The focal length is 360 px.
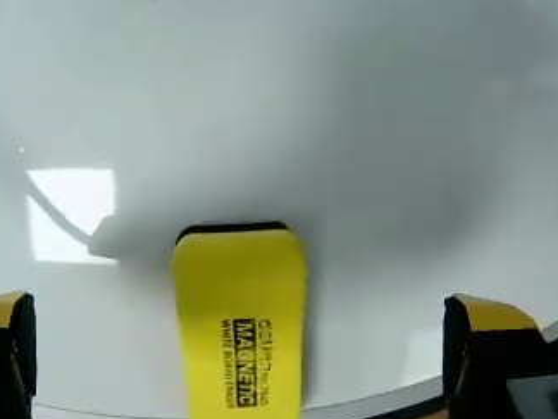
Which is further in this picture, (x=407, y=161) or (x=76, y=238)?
(x=407, y=161)

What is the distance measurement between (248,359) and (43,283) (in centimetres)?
10.0

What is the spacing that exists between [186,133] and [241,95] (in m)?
0.03

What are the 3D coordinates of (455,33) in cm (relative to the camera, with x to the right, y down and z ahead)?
(9.6, -8.7, 15.9)

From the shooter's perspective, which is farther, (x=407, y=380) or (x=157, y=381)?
(x=407, y=380)

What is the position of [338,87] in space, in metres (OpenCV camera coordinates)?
(0.027, -0.053, 0.153)

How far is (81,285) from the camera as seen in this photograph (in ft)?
0.48

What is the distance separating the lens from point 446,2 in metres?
0.16

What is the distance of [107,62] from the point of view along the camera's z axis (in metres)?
0.13

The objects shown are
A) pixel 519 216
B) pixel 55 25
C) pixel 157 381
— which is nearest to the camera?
pixel 55 25

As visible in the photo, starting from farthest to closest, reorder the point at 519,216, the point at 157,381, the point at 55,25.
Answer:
the point at 519,216 > the point at 157,381 > the point at 55,25

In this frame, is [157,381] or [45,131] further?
[157,381]

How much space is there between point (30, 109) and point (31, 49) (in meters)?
0.03

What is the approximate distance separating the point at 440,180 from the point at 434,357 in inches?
4.08

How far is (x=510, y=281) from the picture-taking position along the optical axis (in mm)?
190

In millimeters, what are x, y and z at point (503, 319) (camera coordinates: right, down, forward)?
(58, 31, 79)

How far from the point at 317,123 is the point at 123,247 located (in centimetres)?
10.1

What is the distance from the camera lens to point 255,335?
13.5 centimetres

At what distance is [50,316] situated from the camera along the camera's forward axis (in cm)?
14.7

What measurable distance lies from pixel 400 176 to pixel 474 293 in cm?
8.9

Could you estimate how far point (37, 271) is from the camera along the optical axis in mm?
142

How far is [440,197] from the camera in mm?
170

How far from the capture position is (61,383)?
153 mm
